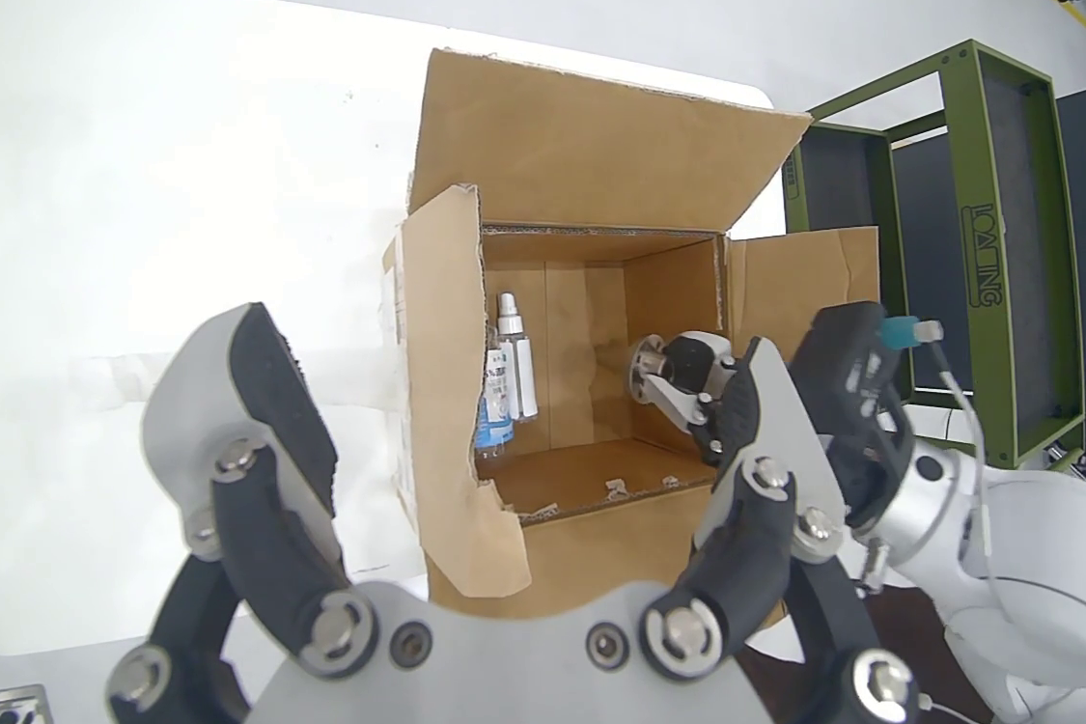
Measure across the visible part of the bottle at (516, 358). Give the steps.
Physical size ≈ 13.7 cm
Endpoints: (505, 293), (527, 419)
Size in the image = √((527 − 505)² + (419 − 293)²) = 128 px
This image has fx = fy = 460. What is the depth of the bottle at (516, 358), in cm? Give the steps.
Depth = focal length × physical size ÷ size in the image = 460 × 13.7 ÷ 128 = 49.2 cm
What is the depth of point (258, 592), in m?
0.067
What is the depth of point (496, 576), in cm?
25.1
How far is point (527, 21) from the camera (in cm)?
120.9
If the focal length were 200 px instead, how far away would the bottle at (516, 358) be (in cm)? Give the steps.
Depth = focal length × physical size ÷ size in the image = 200 × 13.7 ÷ 128 = 21.4 cm
